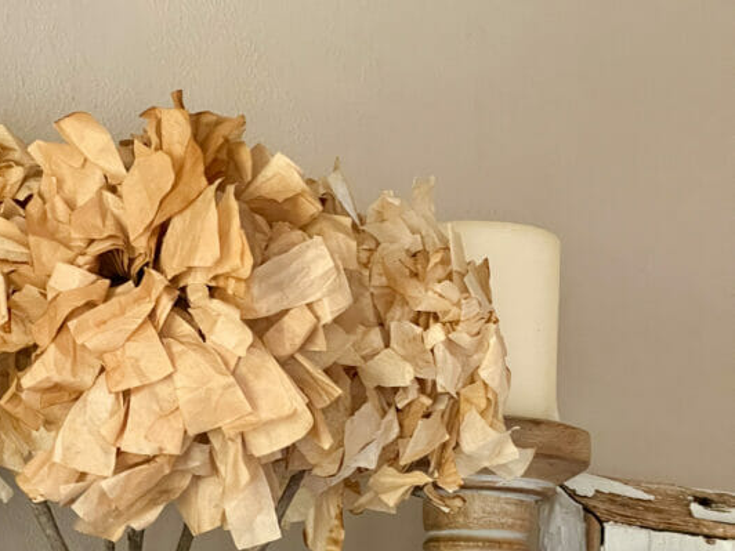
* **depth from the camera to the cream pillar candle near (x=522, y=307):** 155.7 centimeters
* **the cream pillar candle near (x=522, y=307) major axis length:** 12.5 centimeters
